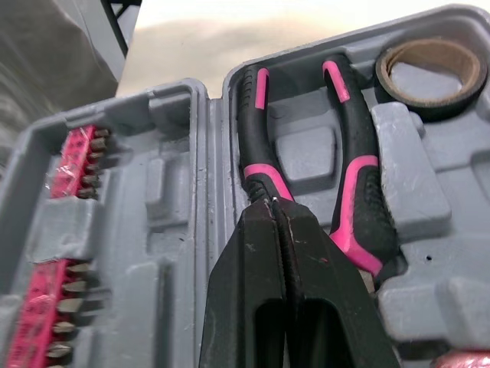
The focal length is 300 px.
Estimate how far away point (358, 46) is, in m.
0.138
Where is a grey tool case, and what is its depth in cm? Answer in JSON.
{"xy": [154, 235], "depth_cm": 13.7}
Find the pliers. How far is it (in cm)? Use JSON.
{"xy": [283, 281], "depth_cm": 5.9}
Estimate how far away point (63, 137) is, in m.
0.181
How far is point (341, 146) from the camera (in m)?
0.129
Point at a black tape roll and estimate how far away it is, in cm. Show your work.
Location: (445, 54)
Endpoints: (394, 47), (470, 101)
Apparent span = sqrt((470 - 394)**2 + (101 - 47)**2) = 93 px
Actual span ~ 4.0 cm
Depth = focal length * actual span / apparent span = 300 * 4.0 / 93 = 12.9 cm
